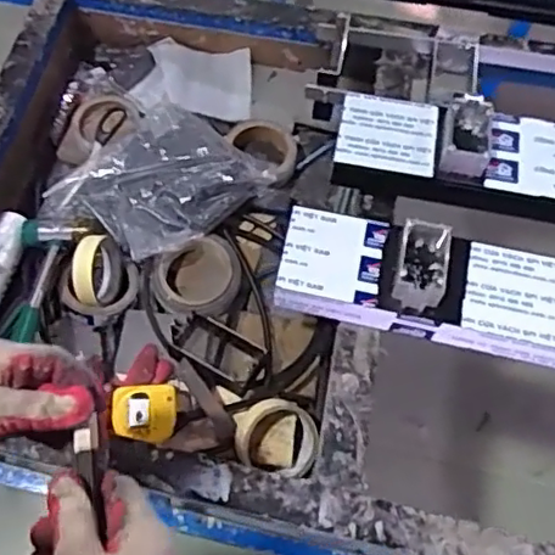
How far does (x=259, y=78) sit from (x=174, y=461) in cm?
57.0

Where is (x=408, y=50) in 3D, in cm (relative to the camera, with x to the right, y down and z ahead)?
(17.2, -30.0, 92.1)

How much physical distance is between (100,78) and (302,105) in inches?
12.03

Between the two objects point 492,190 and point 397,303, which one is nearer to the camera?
point 397,303

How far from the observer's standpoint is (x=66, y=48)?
100.0 cm

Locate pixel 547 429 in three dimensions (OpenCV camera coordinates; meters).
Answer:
(0.543, 0.304, 1.503)

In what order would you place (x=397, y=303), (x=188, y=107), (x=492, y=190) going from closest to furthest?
(x=397, y=303), (x=492, y=190), (x=188, y=107)

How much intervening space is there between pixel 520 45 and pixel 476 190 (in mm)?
269

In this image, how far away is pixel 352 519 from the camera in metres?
0.682

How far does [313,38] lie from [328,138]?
139mm

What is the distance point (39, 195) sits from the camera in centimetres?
93.2

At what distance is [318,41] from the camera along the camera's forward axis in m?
0.950

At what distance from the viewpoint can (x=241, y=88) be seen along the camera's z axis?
99.6 cm

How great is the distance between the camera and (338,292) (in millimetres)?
717

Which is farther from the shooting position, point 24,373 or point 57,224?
point 57,224

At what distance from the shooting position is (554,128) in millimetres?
818

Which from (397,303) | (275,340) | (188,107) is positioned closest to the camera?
(397,303)

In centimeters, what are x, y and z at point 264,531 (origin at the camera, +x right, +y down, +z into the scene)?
(-2.5, 44.2, 125.8)

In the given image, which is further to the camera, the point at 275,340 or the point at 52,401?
the point at 275,340

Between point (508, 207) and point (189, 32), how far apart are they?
0.509 metres

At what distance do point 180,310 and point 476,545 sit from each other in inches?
15.21

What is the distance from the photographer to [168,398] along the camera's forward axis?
744mm

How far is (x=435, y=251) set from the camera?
739mm
